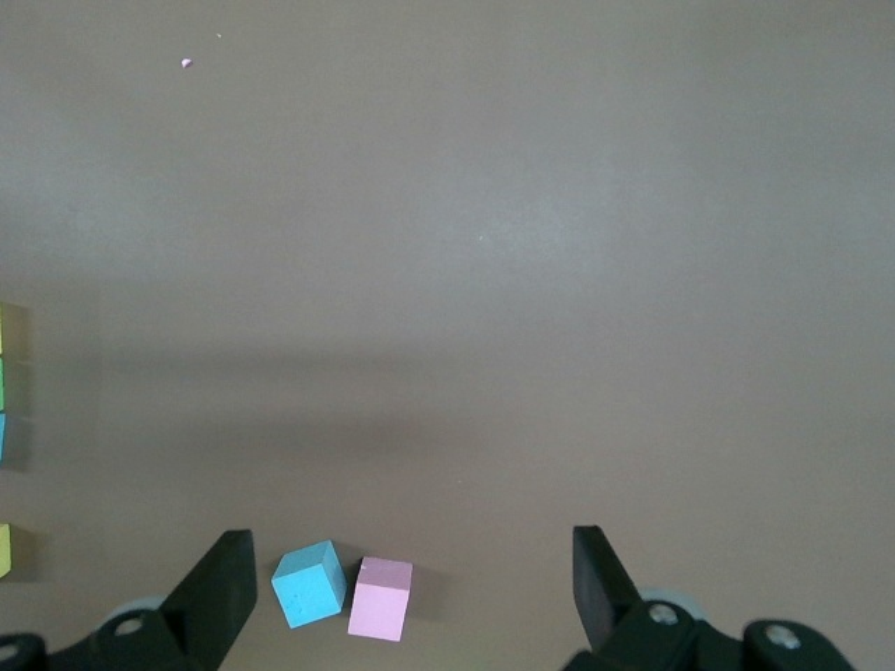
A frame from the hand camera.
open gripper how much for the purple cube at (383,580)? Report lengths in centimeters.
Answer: About 6.0 cm
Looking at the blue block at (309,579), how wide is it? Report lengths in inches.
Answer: About 3.0 in
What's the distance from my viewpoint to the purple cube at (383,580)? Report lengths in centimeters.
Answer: About 60.2 cm
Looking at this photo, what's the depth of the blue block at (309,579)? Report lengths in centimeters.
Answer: About 58.4 cm
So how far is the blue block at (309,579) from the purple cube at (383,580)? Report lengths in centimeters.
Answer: About 8.1 cm
